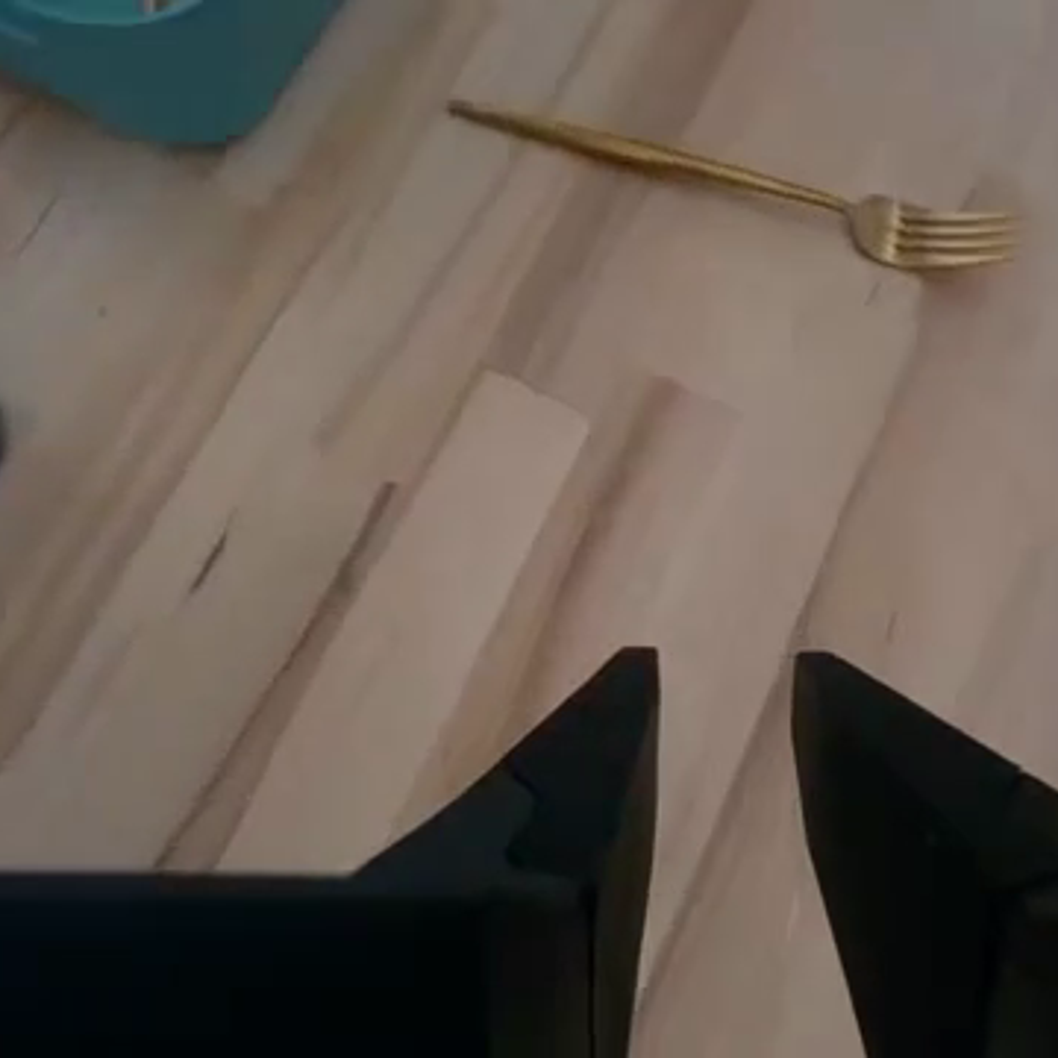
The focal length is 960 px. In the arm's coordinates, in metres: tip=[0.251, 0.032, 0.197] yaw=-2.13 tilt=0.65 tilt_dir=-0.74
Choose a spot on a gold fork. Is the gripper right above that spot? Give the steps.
Gold fork: at (736, 177)
Spot straight below the gripper: (602, 782)
Gap right in the image: about 0.045 m
Gap up in the image: about 0.220 m
Image right, in the arm's axes = (cos(yaw), sin(yaw)) = (cos(-2.13), sin(-2.13)) = (-0.531, -0.848)
Image up, in the arm's axes = (-sin(yaw), cos(yaw)) = (0.848, -0.531)
Move = gap right * image right + gap up * image up = 0.045 * (-0.531, -0.848) + 0.220 * (0.848, -0.531) = (0.163, -0.155) m
Goal = tip + move = (0.251, 0.032) + (0.163, -0.155) = (0.414, -0.123) m
Distance to move = sqrt(0.163^2 + (-0.155)^2) = 0.225 m
Lined up (within 0.02 m)? 0.225 >= 0.02, so no
